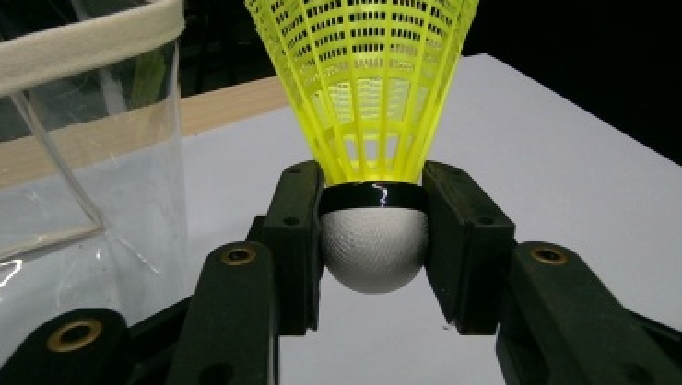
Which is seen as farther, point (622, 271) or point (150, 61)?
point (622, 271)

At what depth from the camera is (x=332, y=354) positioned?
0.242m

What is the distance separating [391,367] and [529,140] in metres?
0.286

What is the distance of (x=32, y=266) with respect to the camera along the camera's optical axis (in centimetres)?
27.0

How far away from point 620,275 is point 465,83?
0.273m

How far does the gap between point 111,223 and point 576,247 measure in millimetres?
359

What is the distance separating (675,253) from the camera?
31.7 cm

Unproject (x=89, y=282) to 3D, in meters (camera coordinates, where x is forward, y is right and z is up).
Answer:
(0.265, -0.166, -0.060)

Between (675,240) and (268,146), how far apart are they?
1.180 ft

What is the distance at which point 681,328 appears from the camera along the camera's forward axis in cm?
26.9

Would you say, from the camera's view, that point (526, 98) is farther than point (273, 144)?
Yes

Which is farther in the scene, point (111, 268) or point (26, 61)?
point (111, 268)

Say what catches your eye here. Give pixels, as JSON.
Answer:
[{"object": "yellow shuttlecock", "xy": [371, 76]}]

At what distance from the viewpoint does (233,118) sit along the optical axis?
42.3 centimetres

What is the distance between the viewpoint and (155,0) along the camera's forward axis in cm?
13.0

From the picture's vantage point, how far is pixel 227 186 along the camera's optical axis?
0.335 meters

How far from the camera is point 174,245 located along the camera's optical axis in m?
0.283

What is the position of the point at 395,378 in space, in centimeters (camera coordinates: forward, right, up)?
(23.4, 3.2, -11.0)
